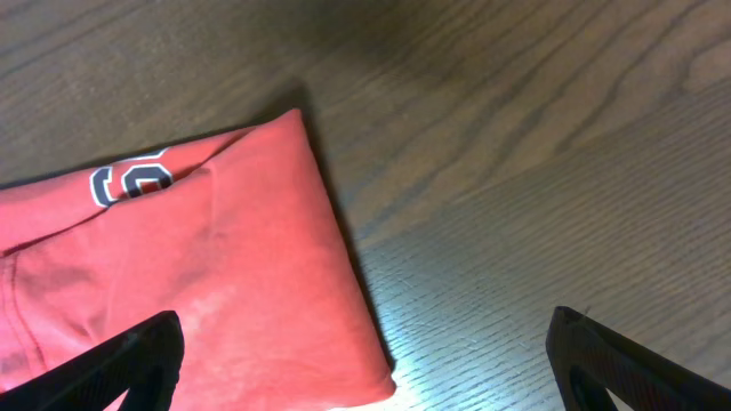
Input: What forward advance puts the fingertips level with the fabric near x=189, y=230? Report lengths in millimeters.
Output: 110
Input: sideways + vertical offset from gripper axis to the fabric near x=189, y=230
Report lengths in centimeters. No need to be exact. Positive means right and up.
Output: -10, -3
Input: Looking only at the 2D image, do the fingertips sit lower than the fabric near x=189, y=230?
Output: yes
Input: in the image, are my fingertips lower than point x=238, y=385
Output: no
